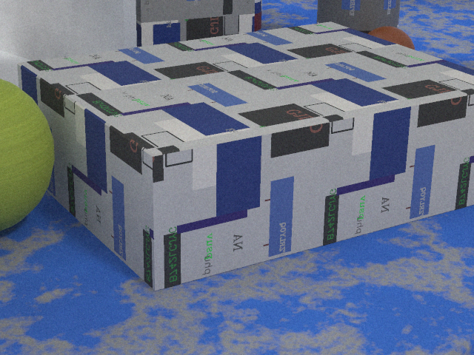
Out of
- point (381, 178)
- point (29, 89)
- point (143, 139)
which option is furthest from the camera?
point (29, 89)

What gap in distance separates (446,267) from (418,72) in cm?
11.3

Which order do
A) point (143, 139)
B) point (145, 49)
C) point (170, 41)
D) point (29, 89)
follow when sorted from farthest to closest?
point (170, 41)
point (145, 49)
point (29, 89)
point (143, 139)

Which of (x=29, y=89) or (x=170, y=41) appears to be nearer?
(x=29, y=89)

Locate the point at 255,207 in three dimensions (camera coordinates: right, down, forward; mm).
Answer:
(8, 13, 410)

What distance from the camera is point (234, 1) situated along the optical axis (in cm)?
64.2

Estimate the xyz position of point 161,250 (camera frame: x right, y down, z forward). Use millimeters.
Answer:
(-31, 29, 391)

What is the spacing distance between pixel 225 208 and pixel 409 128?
3.91 inches

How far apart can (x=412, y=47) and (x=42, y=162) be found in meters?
0.326

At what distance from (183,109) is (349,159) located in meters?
0.077

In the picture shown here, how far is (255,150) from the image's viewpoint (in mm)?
399

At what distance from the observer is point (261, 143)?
1.311 feet

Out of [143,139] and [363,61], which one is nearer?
[143,139]

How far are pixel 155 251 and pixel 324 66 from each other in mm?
157

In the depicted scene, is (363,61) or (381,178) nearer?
(381,178)

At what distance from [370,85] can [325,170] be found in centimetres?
6.4

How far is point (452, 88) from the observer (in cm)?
46.2

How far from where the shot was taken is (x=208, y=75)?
18.78 inches

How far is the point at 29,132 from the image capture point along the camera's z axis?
419mm

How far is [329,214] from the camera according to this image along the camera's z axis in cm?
43.3

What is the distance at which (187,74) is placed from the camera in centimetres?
47.8

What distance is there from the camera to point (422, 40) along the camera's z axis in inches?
31.45

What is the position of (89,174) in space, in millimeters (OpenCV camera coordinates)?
(-66, -2, 435)
